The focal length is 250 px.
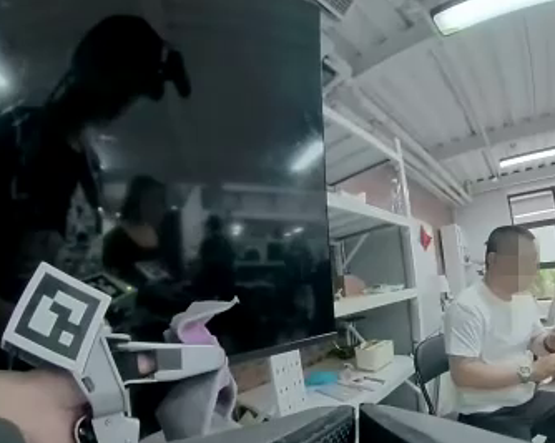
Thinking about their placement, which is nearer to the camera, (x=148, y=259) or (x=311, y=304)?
(x=148, y=259)

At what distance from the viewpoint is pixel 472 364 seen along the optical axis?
55.2 centimetres

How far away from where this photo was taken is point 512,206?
366.1cm

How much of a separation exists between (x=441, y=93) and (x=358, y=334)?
2551 millimetres

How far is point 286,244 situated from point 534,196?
5.746 meters

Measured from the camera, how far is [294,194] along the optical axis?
1.329 ft

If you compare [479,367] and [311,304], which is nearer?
[311,304]

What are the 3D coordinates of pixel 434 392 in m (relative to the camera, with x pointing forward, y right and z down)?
(0.980, 0.830, 0.936)

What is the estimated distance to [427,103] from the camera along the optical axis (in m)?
2.393

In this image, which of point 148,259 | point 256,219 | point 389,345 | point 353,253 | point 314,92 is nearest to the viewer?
point 148,259

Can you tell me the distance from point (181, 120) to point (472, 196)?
18.133 ft

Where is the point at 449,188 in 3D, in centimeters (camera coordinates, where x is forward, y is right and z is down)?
(370.4, 286.3, -71.5)

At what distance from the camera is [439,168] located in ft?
10.015

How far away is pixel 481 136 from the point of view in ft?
8.775

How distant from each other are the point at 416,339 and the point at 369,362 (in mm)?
425

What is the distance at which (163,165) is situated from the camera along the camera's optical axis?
1.089 ft

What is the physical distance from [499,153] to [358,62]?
2.874m

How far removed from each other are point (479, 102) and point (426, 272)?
2.193 metres

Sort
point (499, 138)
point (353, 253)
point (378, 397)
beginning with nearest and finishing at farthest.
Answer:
1. point (378, 397)
2. point (353, 253)
3. point (499, 138)

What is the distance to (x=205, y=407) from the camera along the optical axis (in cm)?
19.0

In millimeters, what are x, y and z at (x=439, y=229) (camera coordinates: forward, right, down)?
(3690, 2699, 34)

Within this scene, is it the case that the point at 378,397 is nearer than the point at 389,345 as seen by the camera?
Yes

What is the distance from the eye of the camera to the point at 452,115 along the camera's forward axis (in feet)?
8.183
